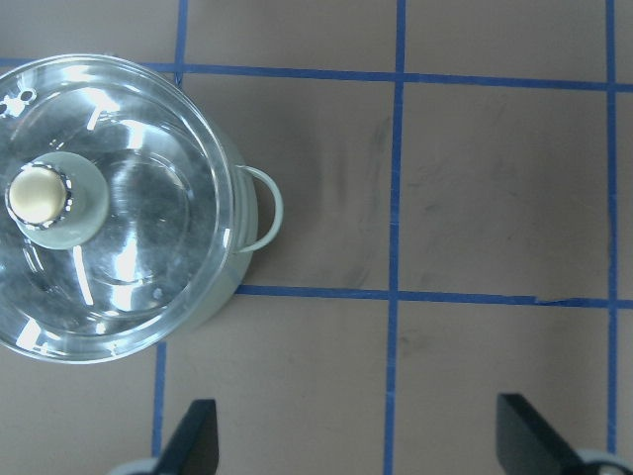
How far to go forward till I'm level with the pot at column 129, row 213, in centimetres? About 25.5 cm.
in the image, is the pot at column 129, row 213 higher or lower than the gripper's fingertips In the image, the pot at column 129, row 213 appears higher than the gripper's fingertips.
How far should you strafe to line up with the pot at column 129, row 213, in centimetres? 18.2 cm to the left to line up with the pot at column 129, row 213.
